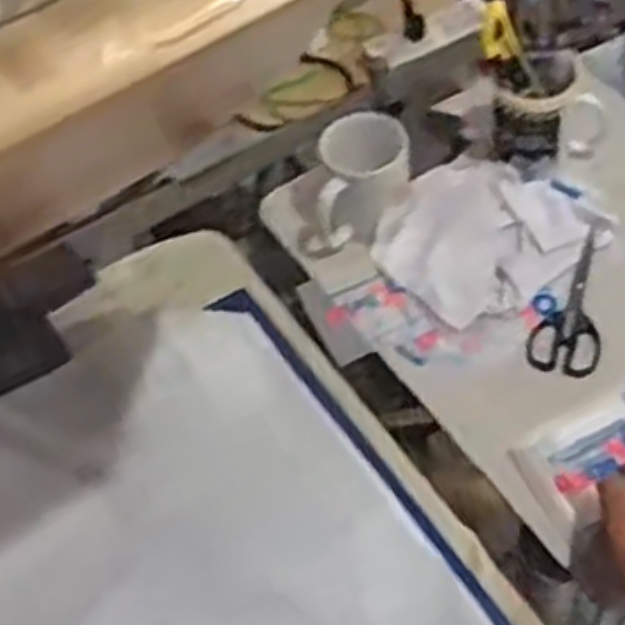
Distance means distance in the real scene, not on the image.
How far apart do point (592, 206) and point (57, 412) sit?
1.773 feet

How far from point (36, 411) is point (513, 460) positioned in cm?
37.9

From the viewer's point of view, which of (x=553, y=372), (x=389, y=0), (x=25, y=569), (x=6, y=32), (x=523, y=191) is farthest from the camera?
(x=389, y=0)

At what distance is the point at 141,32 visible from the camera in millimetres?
343

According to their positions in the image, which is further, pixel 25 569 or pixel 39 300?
pixel 39 300

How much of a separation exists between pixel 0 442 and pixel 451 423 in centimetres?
36.0

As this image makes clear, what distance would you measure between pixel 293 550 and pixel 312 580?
0.082 feet

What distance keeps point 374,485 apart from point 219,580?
0.12 m

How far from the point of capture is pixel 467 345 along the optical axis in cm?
91.1

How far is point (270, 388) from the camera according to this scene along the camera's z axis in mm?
743

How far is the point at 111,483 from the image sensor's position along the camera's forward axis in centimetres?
72.9

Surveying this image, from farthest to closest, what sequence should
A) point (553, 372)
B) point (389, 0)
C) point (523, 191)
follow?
point (389, 0)
point (523, 191)
point (553, 372)

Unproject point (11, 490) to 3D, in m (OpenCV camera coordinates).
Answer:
(-0.205, 0.124, 0.725)

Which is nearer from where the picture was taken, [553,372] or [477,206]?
[553,372]

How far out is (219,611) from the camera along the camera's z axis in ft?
2.25

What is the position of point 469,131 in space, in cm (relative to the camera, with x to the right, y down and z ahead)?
(16.6, -18.9, 106.5)

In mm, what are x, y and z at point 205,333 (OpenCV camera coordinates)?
(-78, 17, 774)

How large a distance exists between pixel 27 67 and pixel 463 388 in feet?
2.01

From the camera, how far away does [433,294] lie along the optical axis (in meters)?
0.95

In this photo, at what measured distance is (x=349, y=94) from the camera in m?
1.14

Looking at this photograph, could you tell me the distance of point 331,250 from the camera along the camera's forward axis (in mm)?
988

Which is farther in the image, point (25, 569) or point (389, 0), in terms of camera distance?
point (389, 0)

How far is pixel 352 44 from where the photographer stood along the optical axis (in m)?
1.19
